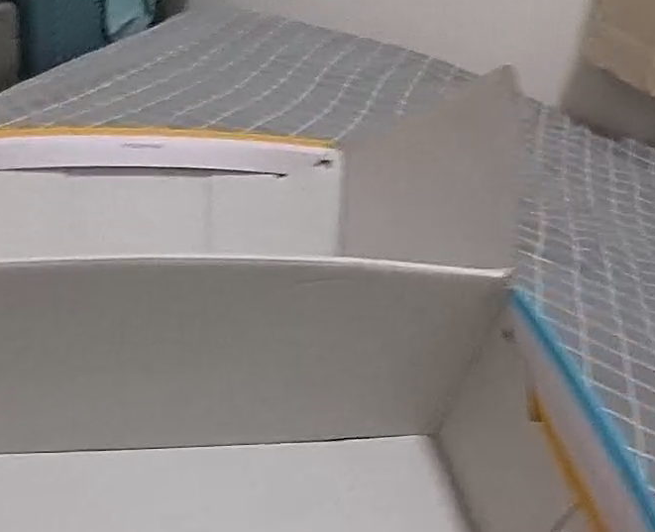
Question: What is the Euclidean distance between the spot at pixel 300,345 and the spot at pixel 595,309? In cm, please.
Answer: 45.2

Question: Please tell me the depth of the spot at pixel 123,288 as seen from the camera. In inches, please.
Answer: 9.6

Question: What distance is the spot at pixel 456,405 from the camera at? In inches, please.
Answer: 13.8

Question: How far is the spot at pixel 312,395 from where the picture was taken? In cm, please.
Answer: 31.5

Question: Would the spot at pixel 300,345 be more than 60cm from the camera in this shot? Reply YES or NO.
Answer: NO

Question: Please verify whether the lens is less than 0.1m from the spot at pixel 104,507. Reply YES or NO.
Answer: NO

